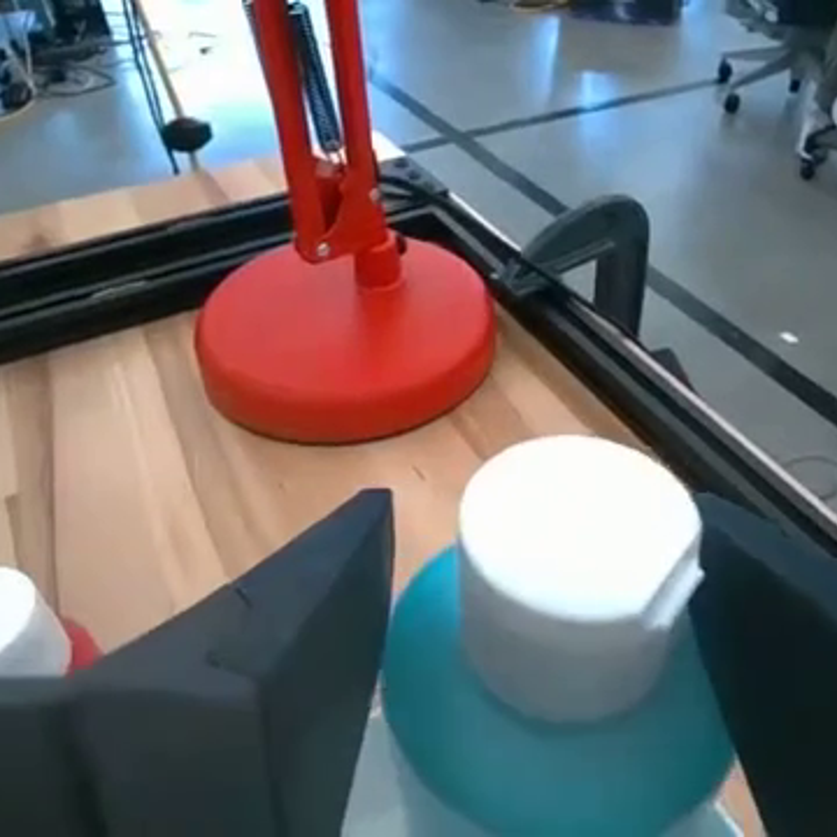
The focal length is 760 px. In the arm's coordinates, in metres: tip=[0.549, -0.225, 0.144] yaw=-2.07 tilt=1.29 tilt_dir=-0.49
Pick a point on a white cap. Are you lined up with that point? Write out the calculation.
White cap: at (577, 573)
Where the gripper would land, going straight down: (549, 550)
Offset right in the image ≈ 0.000 m
Offset up in the image ≈ -0.021 m
Image right, in the arm's axes = (cos(yaw), sin(yaw)) = (cos(-2.07), sin(-2.07)) = (-0.479, -0.878)
Image up, in the arm's axes = (-sin(yaw), cos(yaw)) = (0.878, -0.479)
Move = offset right * image right + offset up * image up = 0.000 * (-0.479, -0.878) + (-0.021) * (0.878, -0.479) = (-0.018, 0.010) m
Target = tip + move = (0.549, -0.225) + (-0.018, 0.010) = (0.531, -0.215) m
Length of the move = sqrt((-0.018)^2 + 0.010^2) = 0.021 m
Lined up (within 0.02 m)? 0.021 >= 0.02, so no
